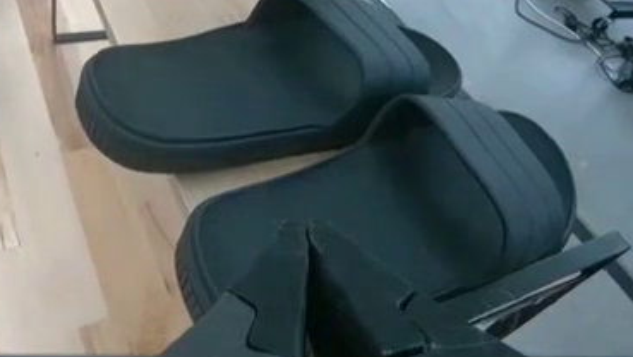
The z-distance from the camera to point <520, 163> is 27.8 centimetres.
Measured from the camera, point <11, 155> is 41.8 centimetres away.
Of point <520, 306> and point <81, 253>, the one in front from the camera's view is point <520, 306>.
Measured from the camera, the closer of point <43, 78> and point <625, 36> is point <43, 78>.
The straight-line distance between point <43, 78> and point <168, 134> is 30.1 centimetres.
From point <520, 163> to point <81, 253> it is 29.5 centimetres.
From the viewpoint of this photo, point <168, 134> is 24.9 centimetres away.
